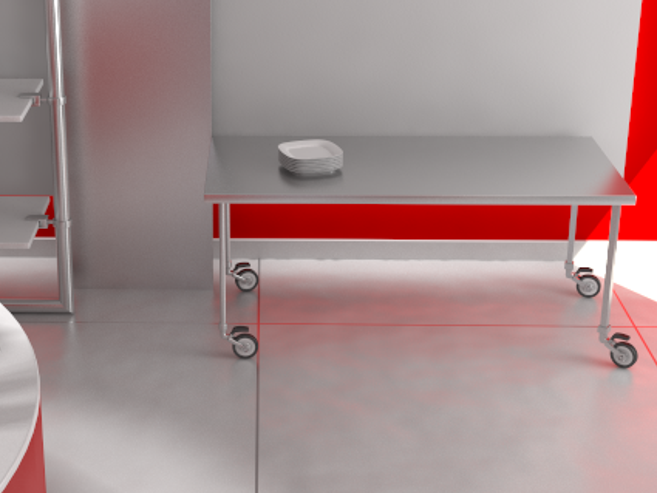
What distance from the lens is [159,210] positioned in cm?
570

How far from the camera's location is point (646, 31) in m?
5.89

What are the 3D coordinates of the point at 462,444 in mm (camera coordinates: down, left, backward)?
(666, -449, -4698)

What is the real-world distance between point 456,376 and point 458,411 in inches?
10.8

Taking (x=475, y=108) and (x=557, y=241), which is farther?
(x=557, y=241)

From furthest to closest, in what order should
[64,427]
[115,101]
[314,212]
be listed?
[314,212]
[115,101]
[64,427]

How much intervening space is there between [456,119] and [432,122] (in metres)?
0.10

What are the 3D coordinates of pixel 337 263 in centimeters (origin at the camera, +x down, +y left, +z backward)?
(8, -4, -615)

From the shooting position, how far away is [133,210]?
569cm

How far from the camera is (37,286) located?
5.83 meters

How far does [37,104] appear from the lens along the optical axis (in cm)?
523

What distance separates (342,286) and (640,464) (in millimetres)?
1696

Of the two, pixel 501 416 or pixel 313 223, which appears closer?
pixel 501 416

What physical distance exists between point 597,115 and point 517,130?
0.33m

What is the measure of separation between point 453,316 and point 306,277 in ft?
2.31

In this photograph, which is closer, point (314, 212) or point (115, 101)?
point (115, 101)

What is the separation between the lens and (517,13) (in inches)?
218

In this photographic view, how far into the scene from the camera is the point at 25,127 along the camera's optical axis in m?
5.61

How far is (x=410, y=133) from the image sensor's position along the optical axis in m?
5.69

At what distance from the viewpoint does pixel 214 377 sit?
5088 mm

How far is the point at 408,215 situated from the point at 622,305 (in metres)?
0.99

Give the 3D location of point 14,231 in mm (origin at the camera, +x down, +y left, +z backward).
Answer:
(-60, 1231, -5297)

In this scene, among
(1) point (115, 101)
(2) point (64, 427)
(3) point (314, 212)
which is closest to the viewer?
(2) point (64, 427)
